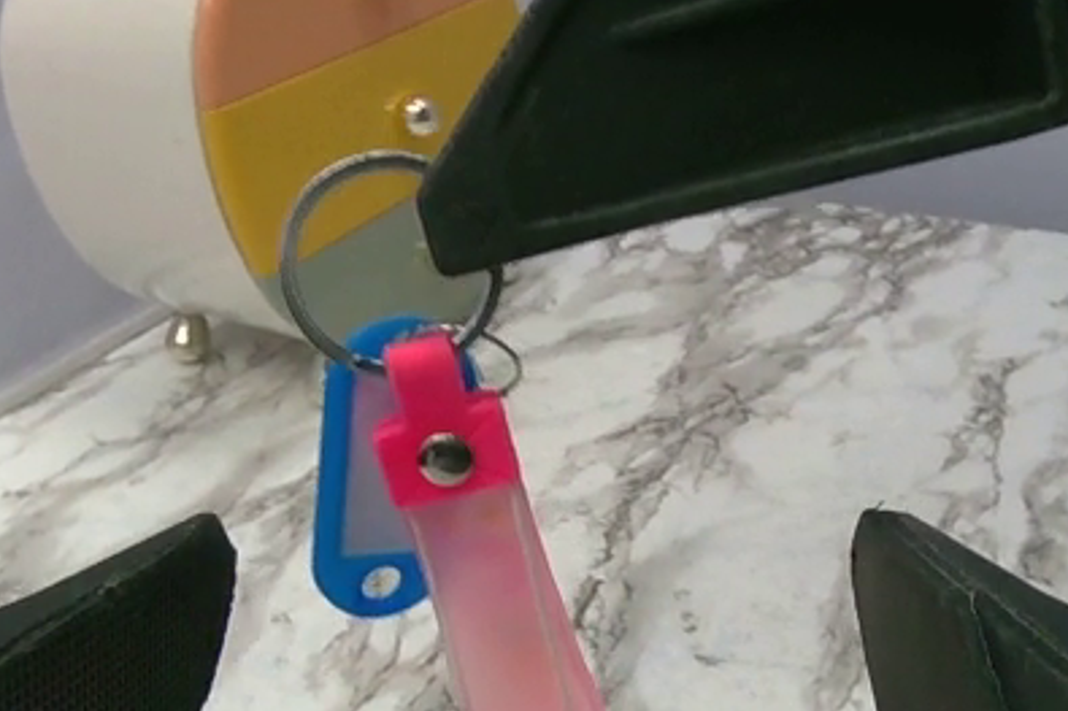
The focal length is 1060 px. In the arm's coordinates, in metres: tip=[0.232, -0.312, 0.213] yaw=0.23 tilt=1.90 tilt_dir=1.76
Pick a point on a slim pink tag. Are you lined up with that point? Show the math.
Slim pink tag: at (509, 650)
Going straight down, the gripper lands at: (566, 660)
Gap right in the picture ≈ -0.008 m
Gap up in the picture ≈ 0.001 m
Picture right, in the arm's axes = (cos(yaw), sin(yaw)) = (cos(0.23), sin(0.23)) = (0.974, 0.228)
Picture up, in the arm's axes = (-sin(yaw), cos(yaw)) = (-0.228, 0.974)
Move = gap right × picture right + gap up × picture up = -0.008 × (0.974, 0.228) + 0.001 × (-0.228, 0.974) = (-0.008, -0.001) m
New position = tip + move = (0.232, -0.312) + (-0.008, -0.001) = (0.224, -0.313) m
Distance to move = √((-0.008)² + (-0.001)²) = 0.008 m
Lined up (within 0.02 m)? 0.008 < 0.02, so yes
